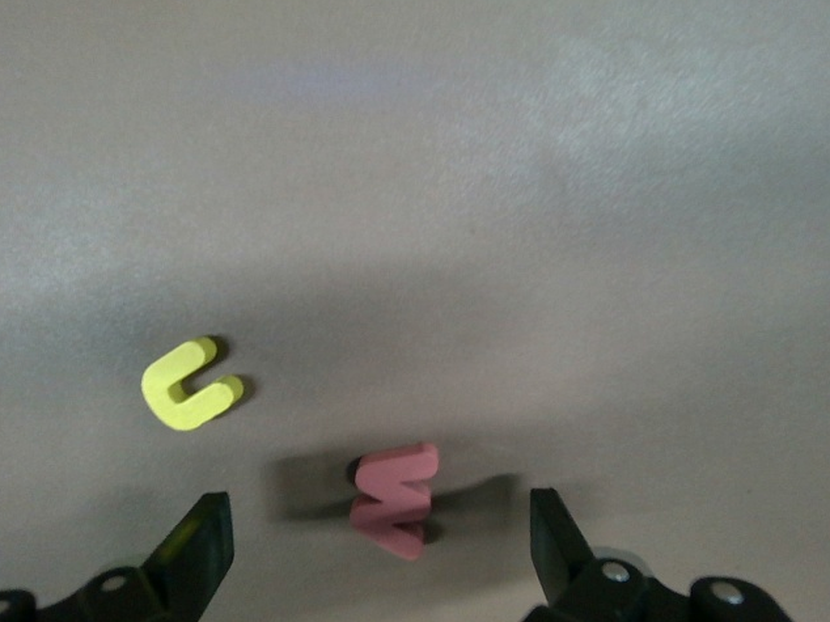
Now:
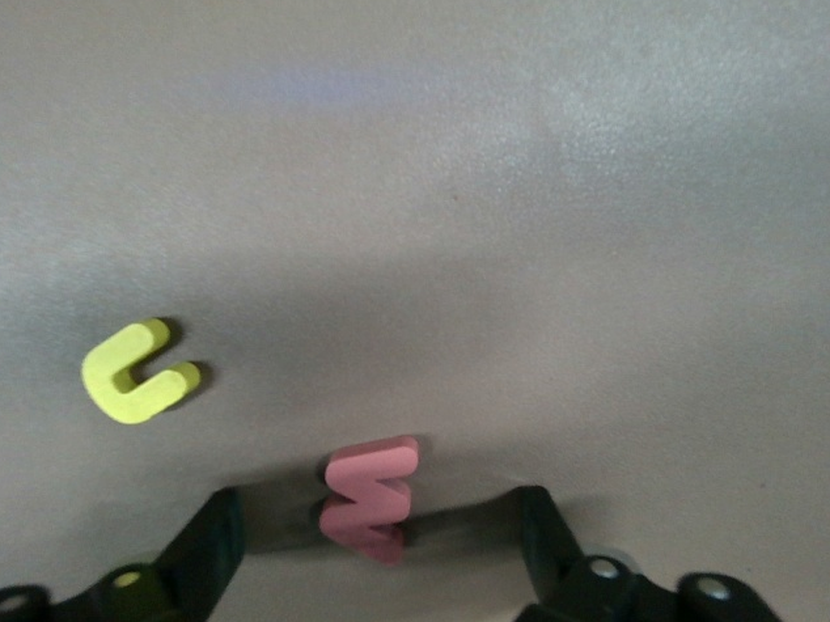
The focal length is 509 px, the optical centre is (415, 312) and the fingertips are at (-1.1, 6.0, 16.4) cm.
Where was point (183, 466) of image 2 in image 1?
[226, 468]
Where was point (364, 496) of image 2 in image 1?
[389, 497]
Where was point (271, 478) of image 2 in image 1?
[304, 478]
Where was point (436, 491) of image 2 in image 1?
[448, 475]
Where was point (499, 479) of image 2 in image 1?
[505, 462]
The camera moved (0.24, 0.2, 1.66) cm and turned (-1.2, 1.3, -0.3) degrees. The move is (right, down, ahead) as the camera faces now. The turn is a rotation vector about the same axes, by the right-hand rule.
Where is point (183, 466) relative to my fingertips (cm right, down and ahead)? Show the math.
Match in image 1: (226, 468)
Lens distortion: small
With the camera's turn undone = (226, 468) rotated by (1.2, -1.3, 0.3) degrees = (213, 457)
Disparity in x = 213 - 183 = 30 px
Pixels from centre = 213 - 415 = -202 px
Depth = (focal length * move right - pixels from centre * move ahead) / disparity = (509 * 0.24 - (-202) * 1.66) / 30 = (122.16 - (-335.32)) / 30 = 457.48 / 30 = 15.2 cm
Right of the camera = (x - centre x) * depth / focal length = (183 - 415) * 15.2 / 509 = -6.9 cm
Down from the camera = (y - centre y) * depth / focal length = (466 - 312) * 15.2 / 509 = 4.6 cm
From the fingertips = (right, down, depth) - fingertips = (-6.9, 4.6, 15.2) - (-1.1, 6.0, 16.4) = (-5.8, -1.4, -1.2) cm
Between the fingers? no
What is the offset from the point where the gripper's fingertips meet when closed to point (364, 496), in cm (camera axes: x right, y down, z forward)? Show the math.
Match in image 1: (389, 497)
Lens distortion: small
With the camera's turn undone = (389, 497) rotated by (1.2, -1.3, 0.3) degrees = (377, 485)
Disparity in x = 377 - 364 = 13 px
Pixels from centre = 377 - 415 = -38 px
Depth = (focal length * move right - pixels from centre * move ahead) / disparity = (509 * 0.24 - (-38) * 1.66) / 13 = (122.16 - (-63.08)) / 13 = 185.24 / 13 = 14.2 cm
Right of the camera = (x - centre x) * depth / focal length = (364 - 415) * 14.2 / 509 = -1.4 cm
Down from the camera = (y - centre y) * depth / focal length = (496 - 312) * 14.2 / 509 = 5.1 cm
From the fingertips = (right, down, depth) - fingertips = (-1.4, 5.1, 14.2) - (-1.1, 6.0, 16.4) = (-0.3, -0.9, -2.2) cm
Between the fingers? maybe
